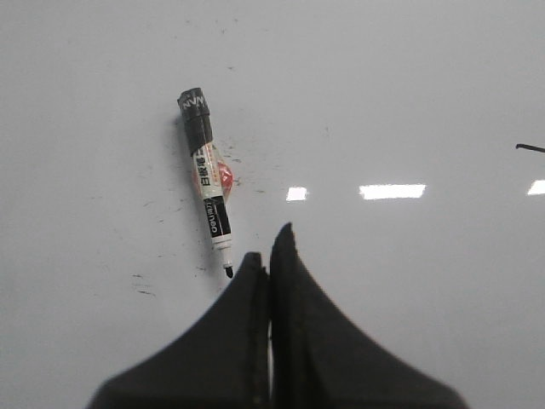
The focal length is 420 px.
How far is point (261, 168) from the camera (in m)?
0.33
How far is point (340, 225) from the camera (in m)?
0.32
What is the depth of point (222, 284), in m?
0.32
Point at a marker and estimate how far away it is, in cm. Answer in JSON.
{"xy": [196, 114], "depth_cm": 30.1}
